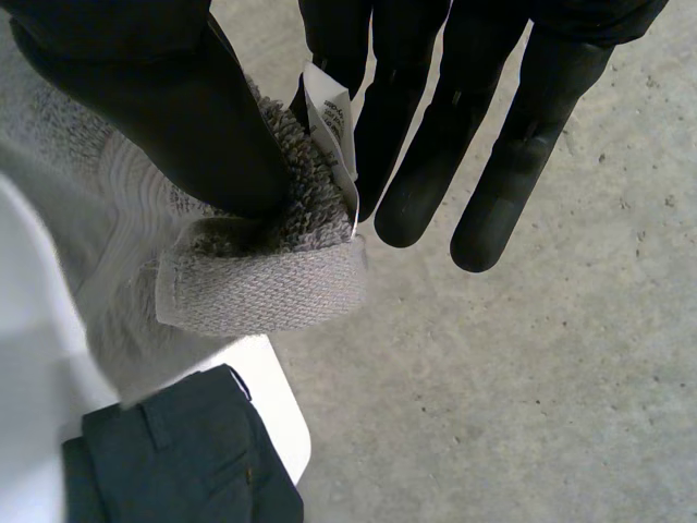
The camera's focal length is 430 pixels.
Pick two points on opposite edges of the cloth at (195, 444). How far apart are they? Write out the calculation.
Real size: about 21.8 cm
Endpoints: (64, 444), (271, 444)
Size in pixels = 271 - 64 = 207 px
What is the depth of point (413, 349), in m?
0.709
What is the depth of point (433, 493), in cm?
73.3
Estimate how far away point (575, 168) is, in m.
0.616
